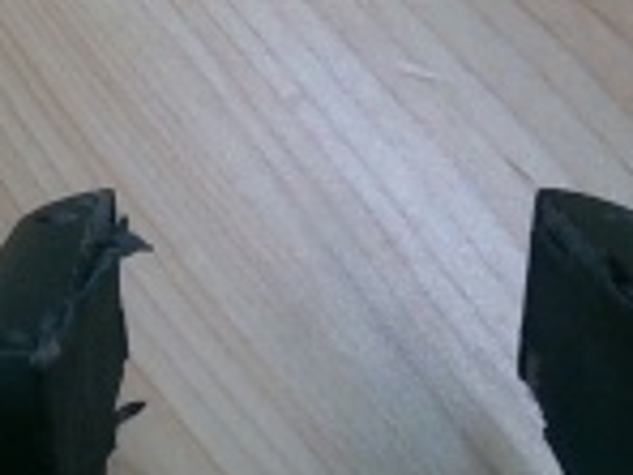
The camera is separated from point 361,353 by 14.6 centimeters.
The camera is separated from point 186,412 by 14.5 centimeters.
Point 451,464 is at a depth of 13.8 centimeters.
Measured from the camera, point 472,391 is 14.2 centimeters away.
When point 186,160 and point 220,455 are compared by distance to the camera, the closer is point 220,455.
